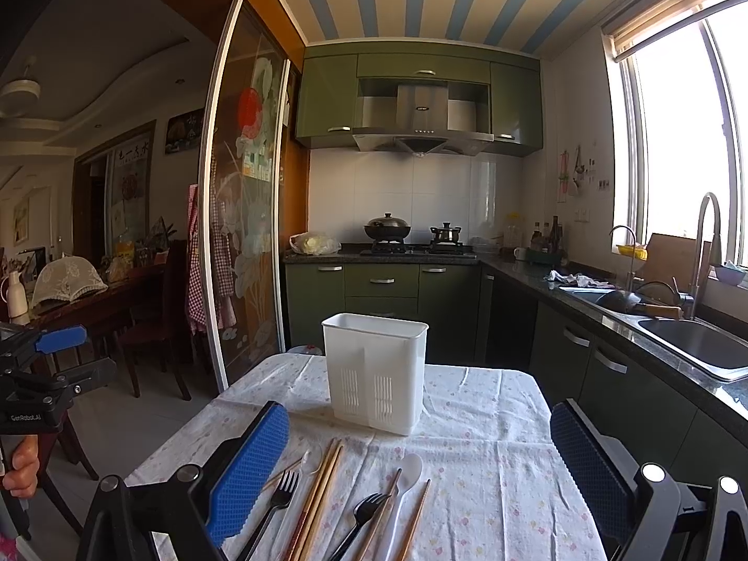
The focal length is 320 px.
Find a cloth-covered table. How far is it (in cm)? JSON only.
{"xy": [497, 495], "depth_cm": 33.2}
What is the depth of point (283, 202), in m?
1.928
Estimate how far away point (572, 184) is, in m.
1.743
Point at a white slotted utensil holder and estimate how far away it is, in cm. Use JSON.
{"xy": [374, 377], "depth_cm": 43.1}
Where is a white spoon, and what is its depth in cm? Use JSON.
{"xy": [398, 508], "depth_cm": 30.6}
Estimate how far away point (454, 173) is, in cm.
236.0
